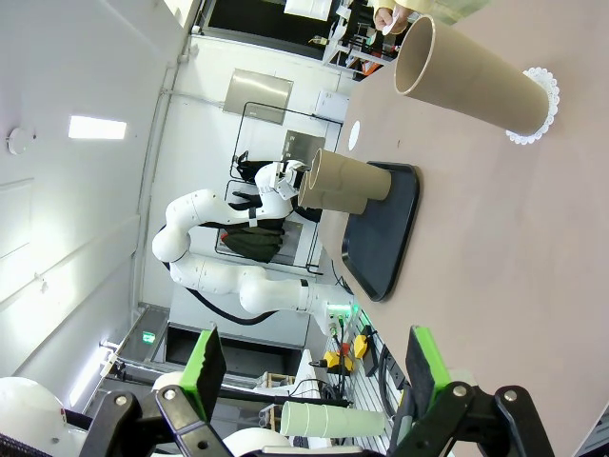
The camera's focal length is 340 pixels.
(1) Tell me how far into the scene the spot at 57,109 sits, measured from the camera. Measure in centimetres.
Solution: 186.4 centimetres
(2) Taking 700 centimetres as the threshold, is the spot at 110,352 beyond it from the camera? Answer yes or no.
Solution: No
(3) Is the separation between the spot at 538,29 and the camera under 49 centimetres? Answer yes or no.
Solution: Yes
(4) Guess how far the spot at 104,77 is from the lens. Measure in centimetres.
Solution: 234.1 centimetres
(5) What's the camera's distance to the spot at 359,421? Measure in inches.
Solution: 30.2 inches
